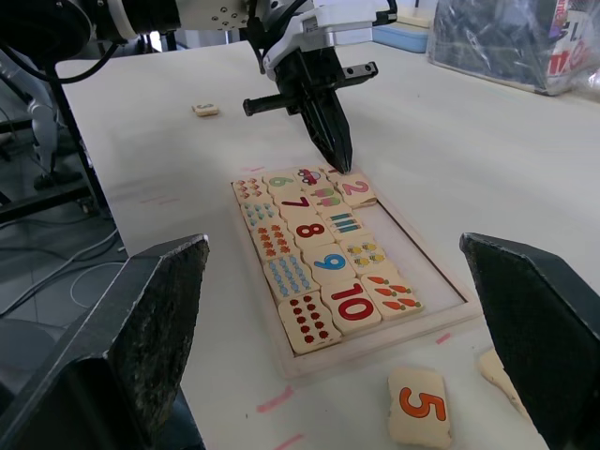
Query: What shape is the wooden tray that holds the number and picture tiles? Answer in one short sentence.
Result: The tray is rectangular.
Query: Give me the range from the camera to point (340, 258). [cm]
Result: 25.2 cm
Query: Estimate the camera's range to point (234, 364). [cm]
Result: 19.6 cm
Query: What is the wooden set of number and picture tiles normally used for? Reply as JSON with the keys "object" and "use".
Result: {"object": "wooden number puzzle", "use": "learning numbers and counting"}
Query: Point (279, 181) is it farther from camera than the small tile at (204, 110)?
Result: No
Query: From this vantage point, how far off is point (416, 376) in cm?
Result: 18.5 cm
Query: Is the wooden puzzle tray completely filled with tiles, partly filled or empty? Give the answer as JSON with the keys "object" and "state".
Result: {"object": "wooden puzzle tray", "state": "partly filled"}
